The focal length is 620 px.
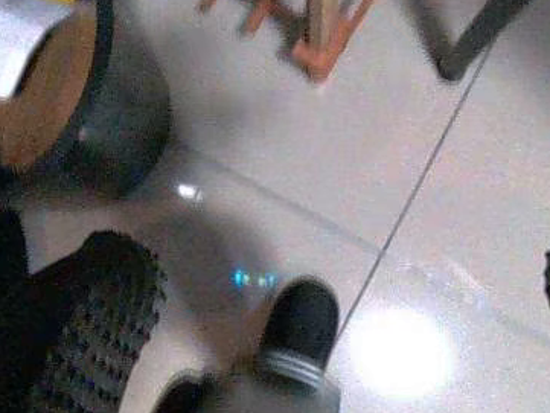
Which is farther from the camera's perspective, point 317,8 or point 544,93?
point 544,93

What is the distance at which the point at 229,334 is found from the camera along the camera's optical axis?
2.071 feet

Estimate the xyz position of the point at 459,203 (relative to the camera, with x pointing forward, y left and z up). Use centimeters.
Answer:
(61.1, -18.6, 0.3)

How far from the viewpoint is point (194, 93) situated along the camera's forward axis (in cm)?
62.4

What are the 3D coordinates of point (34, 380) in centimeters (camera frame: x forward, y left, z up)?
(6.7, 2.6, -1.9)

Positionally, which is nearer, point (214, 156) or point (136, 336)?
point (136, 336)

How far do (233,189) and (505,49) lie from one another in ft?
1.006

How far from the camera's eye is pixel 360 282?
24.38 inches

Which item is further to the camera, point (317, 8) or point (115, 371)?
point (317, 8)

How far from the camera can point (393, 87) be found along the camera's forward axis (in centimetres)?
61.3

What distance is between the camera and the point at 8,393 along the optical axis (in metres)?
0.066

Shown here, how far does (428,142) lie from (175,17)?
0.922 ft

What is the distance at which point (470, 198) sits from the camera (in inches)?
24.05

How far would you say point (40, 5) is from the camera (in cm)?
48.9

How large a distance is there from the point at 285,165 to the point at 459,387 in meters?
0.280

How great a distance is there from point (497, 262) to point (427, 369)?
5.02 inches

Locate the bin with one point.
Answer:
(118, 113)

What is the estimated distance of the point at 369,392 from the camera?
599mm
